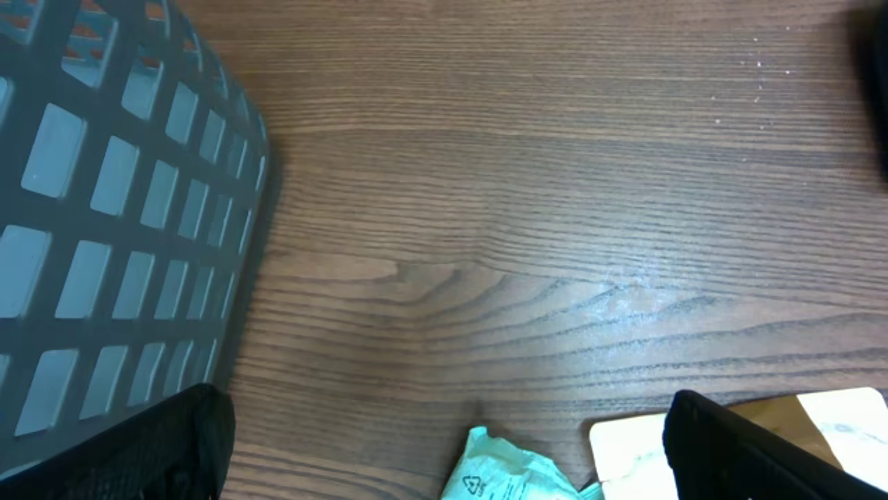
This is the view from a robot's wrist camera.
> Estimate how far the teal packet sits to the left or right of the gripper tips. Give it in inches.
right: 1.2
> How far is it, along the gripper's heading, from the fingertips to the teal packet (inches)? Just the number.
3.5
> From the gripper's perspective, how far above or below its aim is the teal packet (inches)?
down: 5.3
